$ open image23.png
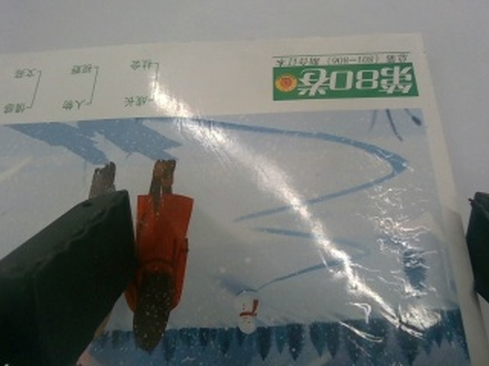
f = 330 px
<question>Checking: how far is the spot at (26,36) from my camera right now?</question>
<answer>16.1 centimetres.</answer>
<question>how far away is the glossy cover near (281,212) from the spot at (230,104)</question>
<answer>4.3 centimetres.</answer>
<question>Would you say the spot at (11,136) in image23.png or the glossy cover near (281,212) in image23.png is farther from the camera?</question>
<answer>The spot at (11,136) in image23.png.</answer>
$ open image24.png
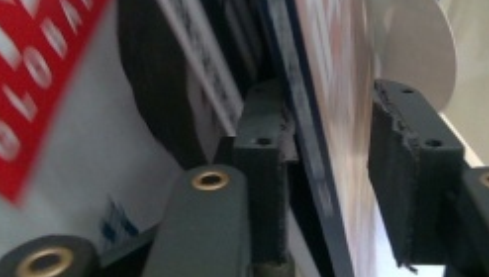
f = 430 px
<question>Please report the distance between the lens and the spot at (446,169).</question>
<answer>7.5 centimetres.</answer>
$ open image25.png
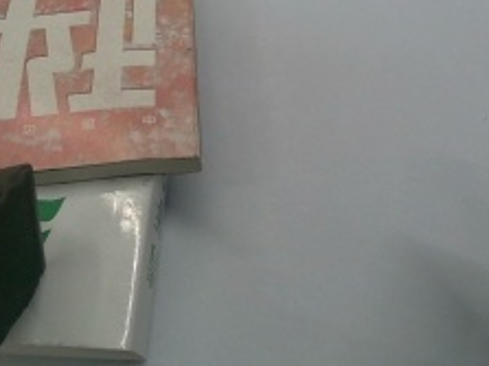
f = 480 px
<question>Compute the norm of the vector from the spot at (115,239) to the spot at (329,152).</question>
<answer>6.1 centimetres.</answer>
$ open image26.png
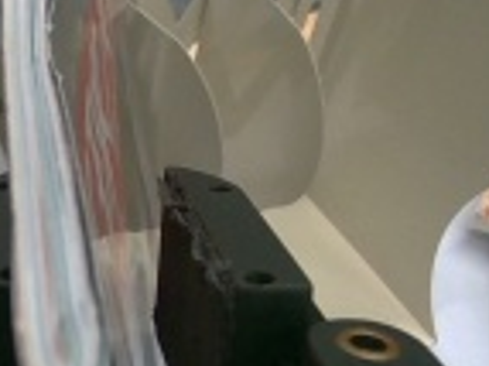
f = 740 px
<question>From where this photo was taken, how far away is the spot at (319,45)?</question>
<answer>40.7 centimetres.</answer>
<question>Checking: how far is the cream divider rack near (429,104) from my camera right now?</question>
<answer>36.4 centimetres.</answer>
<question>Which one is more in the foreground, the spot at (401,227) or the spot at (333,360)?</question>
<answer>The spot at (333,360).</answer>
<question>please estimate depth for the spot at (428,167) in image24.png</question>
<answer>7.5 centimetres.</answer>
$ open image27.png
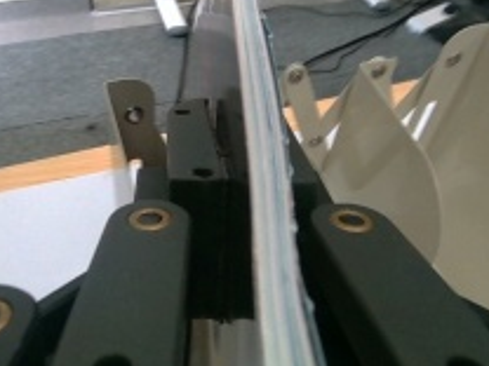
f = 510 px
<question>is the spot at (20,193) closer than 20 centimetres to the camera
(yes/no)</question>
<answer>No.</answer>
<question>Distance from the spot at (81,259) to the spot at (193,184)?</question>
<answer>29.7 centimetres.</answer>
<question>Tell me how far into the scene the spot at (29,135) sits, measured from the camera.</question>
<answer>128.3 centimetres.</answer>
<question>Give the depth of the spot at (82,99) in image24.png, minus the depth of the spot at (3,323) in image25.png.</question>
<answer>3.7 centimetres.</answer>
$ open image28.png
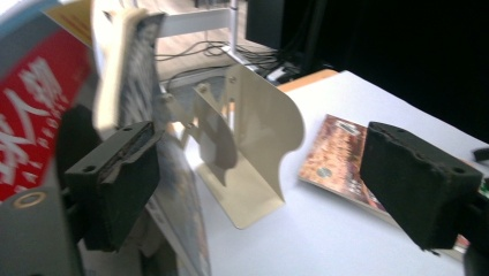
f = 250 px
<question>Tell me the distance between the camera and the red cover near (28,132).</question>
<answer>14.1 centimetres.</answer>
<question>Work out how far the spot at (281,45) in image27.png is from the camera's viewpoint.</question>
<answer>167.6 centimetres.</answer>
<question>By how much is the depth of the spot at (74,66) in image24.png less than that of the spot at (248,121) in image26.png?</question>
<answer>24.1 centimetres.</answer>
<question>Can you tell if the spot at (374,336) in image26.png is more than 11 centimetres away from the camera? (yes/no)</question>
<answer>No.</answer>
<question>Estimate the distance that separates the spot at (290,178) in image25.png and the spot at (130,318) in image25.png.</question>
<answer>5.4 centimetres.</answer>
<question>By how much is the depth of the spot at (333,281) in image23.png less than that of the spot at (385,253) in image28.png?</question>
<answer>24.3 centimetres.</answer>
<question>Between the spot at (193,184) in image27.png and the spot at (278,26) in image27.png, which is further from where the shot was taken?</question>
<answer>The spot at (278,26) in image27.png.</answer>
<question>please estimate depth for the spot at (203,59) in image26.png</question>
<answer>36.3 centimetres.</answer>
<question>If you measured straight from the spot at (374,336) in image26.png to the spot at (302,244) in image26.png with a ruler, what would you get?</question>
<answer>34.6 centimetres.</answer>
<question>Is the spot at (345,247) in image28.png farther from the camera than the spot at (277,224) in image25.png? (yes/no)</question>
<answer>Yes.</answer>
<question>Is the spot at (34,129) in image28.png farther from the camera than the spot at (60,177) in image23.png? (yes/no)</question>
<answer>Yes.</answer>
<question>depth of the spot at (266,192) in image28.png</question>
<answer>39.1 centimetres.</answer>
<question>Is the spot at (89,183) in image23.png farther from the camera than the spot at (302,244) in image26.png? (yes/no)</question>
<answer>No.</answer>
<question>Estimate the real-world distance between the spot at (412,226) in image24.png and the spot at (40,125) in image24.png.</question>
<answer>7.9 centimetres.</answer>
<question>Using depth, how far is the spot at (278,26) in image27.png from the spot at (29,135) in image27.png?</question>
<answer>92.2 centimetres.</answer>
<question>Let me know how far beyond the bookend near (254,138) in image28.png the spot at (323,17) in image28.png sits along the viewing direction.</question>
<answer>113.3 centimetres.</answer>
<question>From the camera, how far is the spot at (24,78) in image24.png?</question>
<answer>9.4 centimetres.</answer>
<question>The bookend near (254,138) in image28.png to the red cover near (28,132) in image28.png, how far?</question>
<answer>28.4 centimetres.</answer>
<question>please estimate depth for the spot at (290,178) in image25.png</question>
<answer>12.5 centimetres.</answer>
